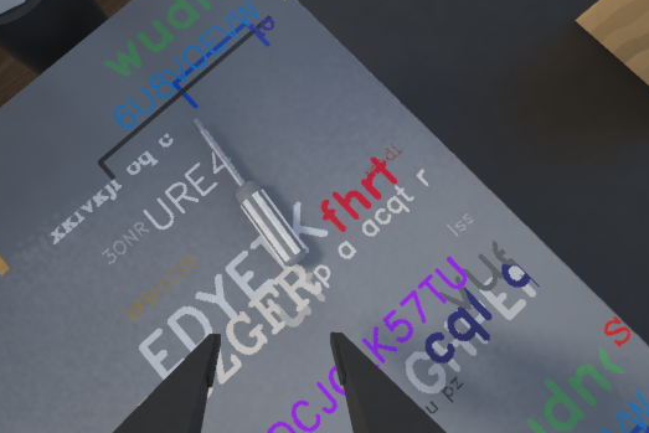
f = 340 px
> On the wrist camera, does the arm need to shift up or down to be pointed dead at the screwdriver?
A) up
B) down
A) up
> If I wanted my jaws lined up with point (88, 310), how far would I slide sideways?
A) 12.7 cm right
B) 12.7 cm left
B) 12.7 cm left
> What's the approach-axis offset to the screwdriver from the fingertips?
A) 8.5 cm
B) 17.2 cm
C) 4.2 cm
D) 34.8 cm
A) 8.5 cm
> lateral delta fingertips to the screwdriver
0.9 cm left
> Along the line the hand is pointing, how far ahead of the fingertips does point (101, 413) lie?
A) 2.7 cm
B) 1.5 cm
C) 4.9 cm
C) 4.9 cm
